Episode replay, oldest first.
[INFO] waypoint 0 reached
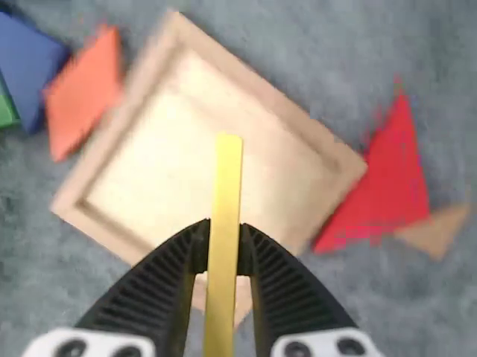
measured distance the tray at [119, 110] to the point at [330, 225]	13 cm
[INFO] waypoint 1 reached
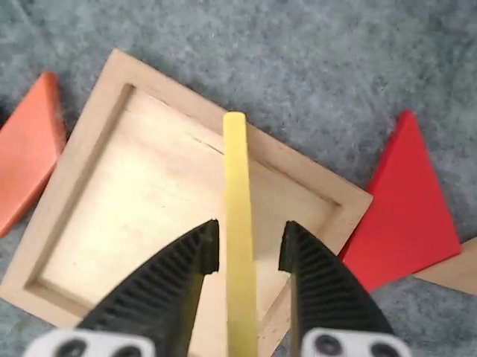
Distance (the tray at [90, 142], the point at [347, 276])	11 cm
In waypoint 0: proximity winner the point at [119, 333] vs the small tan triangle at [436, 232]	the point at [119, 333]
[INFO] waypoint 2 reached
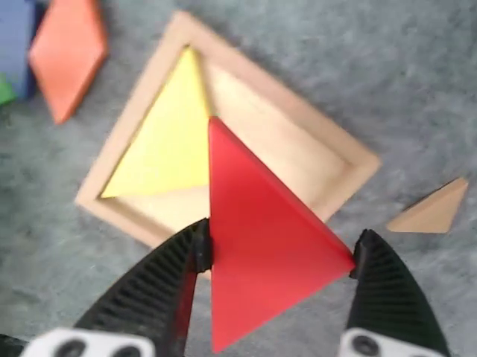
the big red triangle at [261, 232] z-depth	11 cm
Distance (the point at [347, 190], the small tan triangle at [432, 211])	5 cm
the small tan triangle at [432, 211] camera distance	19 cm
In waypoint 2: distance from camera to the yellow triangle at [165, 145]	18 cm
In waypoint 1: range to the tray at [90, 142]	14 cm
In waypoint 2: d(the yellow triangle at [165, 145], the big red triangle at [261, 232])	9 cm
